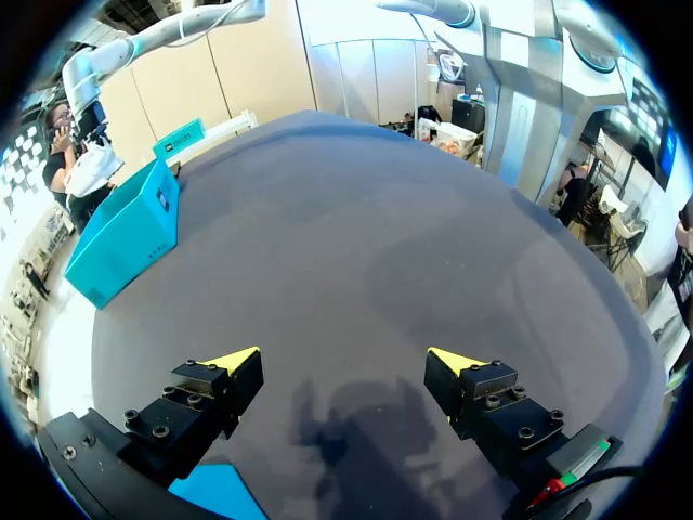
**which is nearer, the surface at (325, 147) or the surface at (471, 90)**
The surface at (325, 147)

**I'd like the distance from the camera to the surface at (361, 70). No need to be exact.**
177 centimeters

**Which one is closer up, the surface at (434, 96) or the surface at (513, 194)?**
The surface at (513, 194)

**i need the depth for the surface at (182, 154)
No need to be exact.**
119 centimeters

